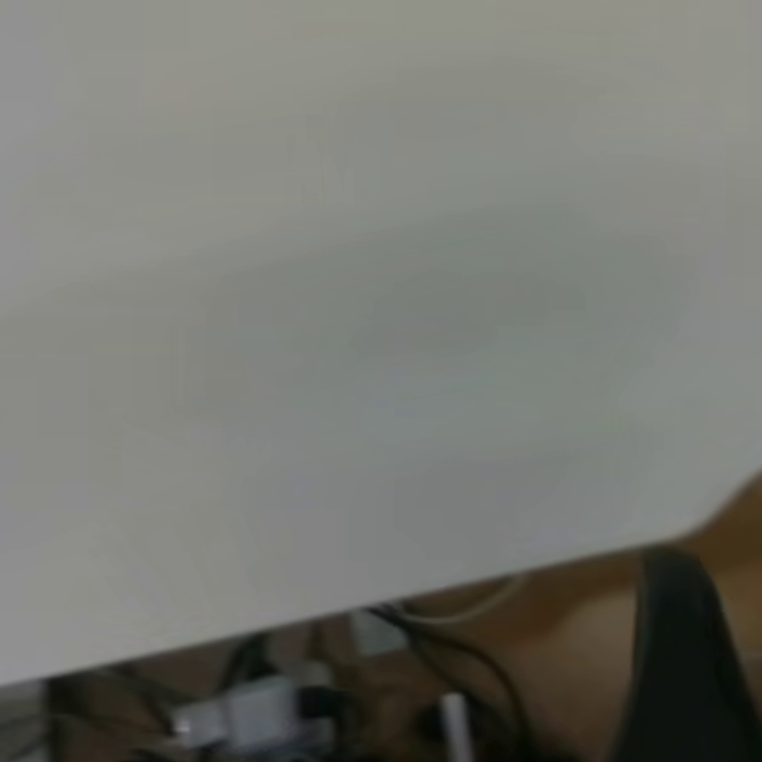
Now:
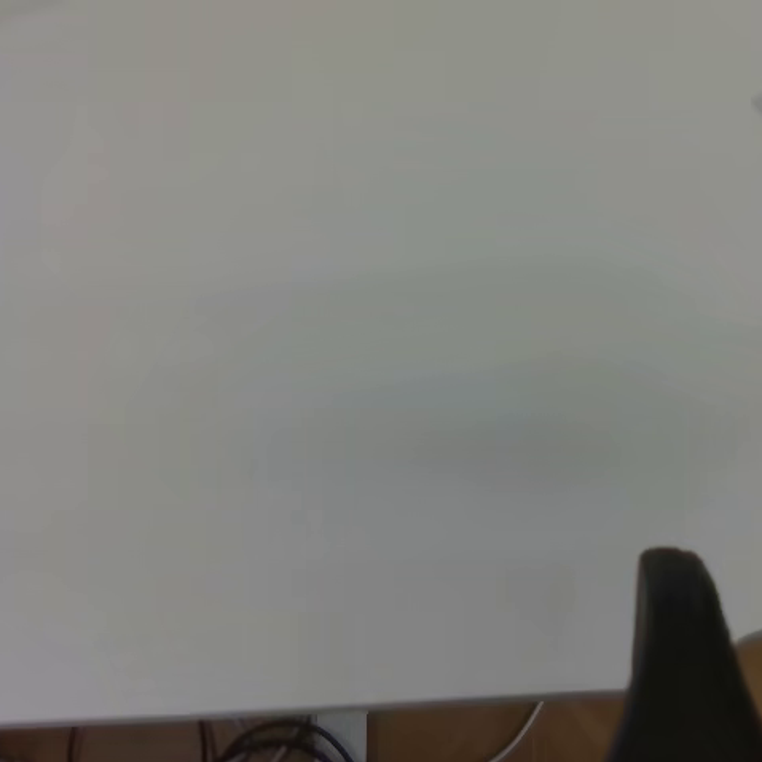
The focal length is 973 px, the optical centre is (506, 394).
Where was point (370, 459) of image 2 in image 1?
[350, 358]
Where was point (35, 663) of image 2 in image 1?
[59, 616]
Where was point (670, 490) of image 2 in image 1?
[661, 339]
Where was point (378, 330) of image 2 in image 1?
[331, 218]
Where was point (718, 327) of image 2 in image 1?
[688, 155]
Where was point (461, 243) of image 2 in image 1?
[401, 104]
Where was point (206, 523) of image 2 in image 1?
[197, 450]
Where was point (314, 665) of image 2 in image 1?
[335, 572]
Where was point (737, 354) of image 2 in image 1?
[712, 182]
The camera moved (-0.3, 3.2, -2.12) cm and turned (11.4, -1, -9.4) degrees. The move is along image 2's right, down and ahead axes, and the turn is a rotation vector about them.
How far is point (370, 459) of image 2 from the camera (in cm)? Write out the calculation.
In image 1: (350, 358)
Lens distortion: small
Corrected for the turn = (350, 358) rotated by (-11.4, 1, 9.4) degrees = (358, 528)
Parallax in y = 528 - 459 = 69 px
Pixels from centre = 528 - 394 = 134 px
Depth = (focal length × move down - pixels from centre × move ahead) / parallax = (973 × 3.2 - 134 × (-2.12)) / 69 = (3113.6 - (-284.08)) / 69 = 3397.68 / 69 = 49.2 cm
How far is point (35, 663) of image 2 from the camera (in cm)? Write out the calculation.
In image 1: (59, 616)
Lens distortion: small
Corrected for the turn = (59, 616) rotated by (-11.4, 1, 9.4) degrees = (5, 747)
Parallax in y = 747 - 663 = 84 px
Pixels from centre = 747 - 394 = 353 px
Depth = (focal length × move down - pixels from centre × move ahead) / parallax = (973 × 3.2 - 353 × (-2.12)) / 84 = (3113.6 - (-748.36)) / 84 = 3861.96 / 84 = 46.0 cm
